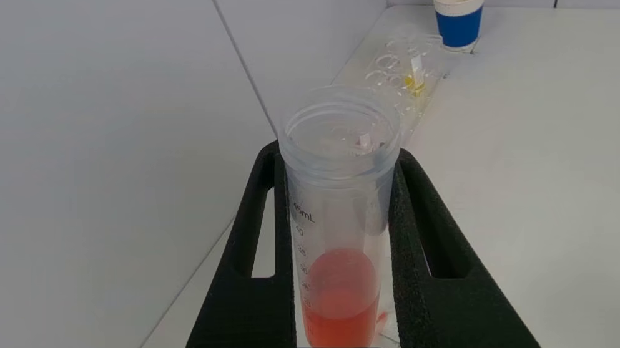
sensor-to-point at (64, 294) distance (centimeters) = 38
the point at (523, 153) depth estimate (centimeters) = 50
farther from camera (the point at (371, 10) vs the point at (455, 110)) = point at (371, 10)
the point at (245, 167) rearward offset from the point at (15, 23) (centimeters) = 27
distance camera to the point at (151, 125) (centimeters) = 41
the point at (64, 294) to the point at (371, 10) dist (centimeters) = 65
